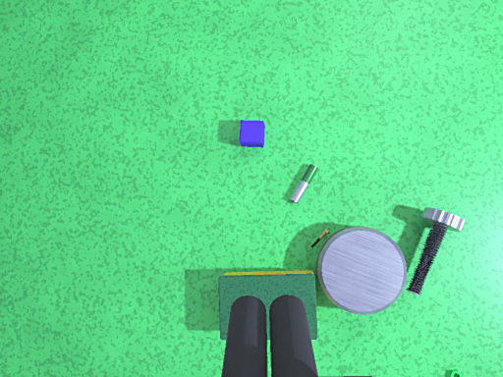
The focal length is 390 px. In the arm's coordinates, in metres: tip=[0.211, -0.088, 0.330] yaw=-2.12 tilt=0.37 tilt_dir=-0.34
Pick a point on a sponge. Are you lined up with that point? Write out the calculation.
Sponge: pixel (267, 292)
Where the gripper would land: (287, 256)
Offset right in the image ≈ -0.019 m
Offset up in the image ≈ -0.032 m
Image right, in the arm's axes = (cos(yaw), sin(yaw)) = (cos(-2.12), sin(-2.12)) = (-0.522, -0.853)
Image up, in the arm's axes = (-sin(yaw), cos(yaw)) = (0.853, -0.522)
Move = offset right × image right + offset up × image up = -0.019 × (-0.522, -0.853) + (-0.032) × (0.853, -0.522) = (-0.017, 0.033) m
Goal = tip + move = (0.211, -0.088) + (-0.017, 0.033) = (0.194, -0.055) m
Length of the move = √((-0.017)² + 0.033²) = 0.037 m
Lined up (within 0.02 m)? 0.037 ≥ 0.02, so no
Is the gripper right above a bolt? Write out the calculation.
Bolt: pixel (320, 237)
Where the gripper would land: (287, 256)
Offset right in the image ≈ 0.037 m
Offset up in the image ≈ 0.020 m
Image right, in the arm's axes = (cos(yaw), sin(yaw)) = (cos(-2.12), sin(-2.12)) = (-0.522, -0.853)
Image up, in the arm's axes = (-sin(yaw), cos(yaw)) = (0.853, -0.522)
Move = offset right × image right + offset up × image up = 0.037 × (-0.522, -0.853) + 0.020 × (0.853, -0.522) = (-0.002, -0.042) m
Goal = tip + move = (0.211, -0.088) + (-0.002, -0.042) = (0.209, -0.130) m
Length of the move = √((-0.002)² + (-0.042)²) = 0.042 m
Lined up (within 0.02 m)? 0.042 ≥ 0.02, so no
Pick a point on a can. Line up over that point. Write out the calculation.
Can: pixel (362, 270)
Where the gripper would land: (287, 256)
Offset right in the image ≈ 0.073 m
Offset up in the image ≈ -0.012 m
Image right, in the arm's axes = (cos(yaw), sin(yaw)) = (cos(-2.12), sin(-2.12)) = (-0.522, -0.853)
Image up, in the arm's axes = (-sin(yaw), cos(yaw)) = (0.853, -0.522)
Move = offset right × image right + offset up × image up = 0.073 × (-0.522, -0.853) + (-0.012) × (0.853, -0.522) = (-0.048, -0.056) m
Goal = tip + move = (0.211, -0.088) + (-0.048, -0.056) = (0.163, -0.144) m
Length of the move = √((-0.048)² + (-0.056)²) = 0.074 m
Lined up to begin with (within 0.02 m)? 0.074 ≥ 0.02, so no
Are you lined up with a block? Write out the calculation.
Block: pixel (251, 134)
Where the gripper would land: (287, 256)
Offset right in the image ≈ -0.033 m
Offset up in the image ≈ 0.130 m
Image right, in the arm's axes = (cos(yaw), sin(yaw)) = (cos(-2.12), sin(-2.12)) = (-0.522, -0.853)
Image up, in the arm's axes = (-sin(yaw), cos(yaw)) = (0.853, -0.522)
Move = offset right × image right + offset up × image up = -0.033 × (-0.522, -0.853) + 0.130 × (0.853, -0.522) = (0.128, -0.040) m
Goal = tip + move = (0.211, -0.088) + (0.128, -0.040) = (0.339, -0.128) m
Length of the move = √(0.128² + (-0.040)²) = 0.134 m
Lined up (within 0.02 m)? 0.134 ≥ 0.02, so no
